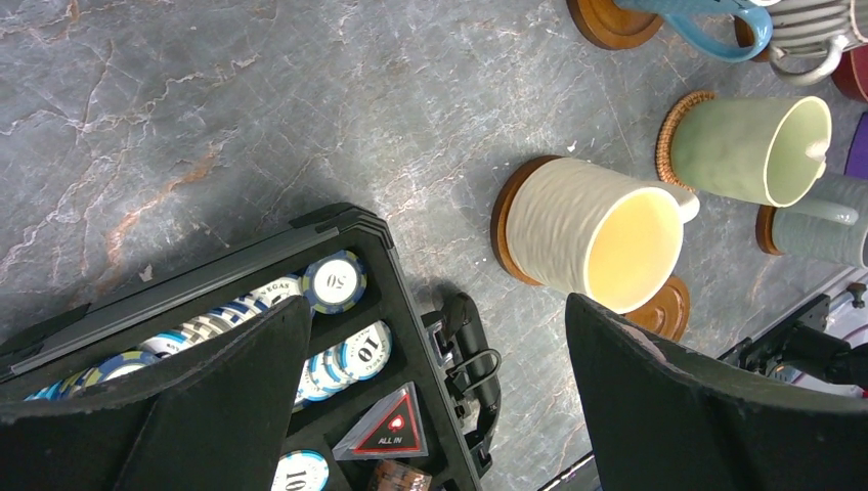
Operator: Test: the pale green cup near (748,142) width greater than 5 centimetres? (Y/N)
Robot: Y.
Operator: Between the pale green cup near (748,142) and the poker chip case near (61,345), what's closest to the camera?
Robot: The poker chip case.
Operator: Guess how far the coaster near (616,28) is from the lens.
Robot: 34.0 centimetres.
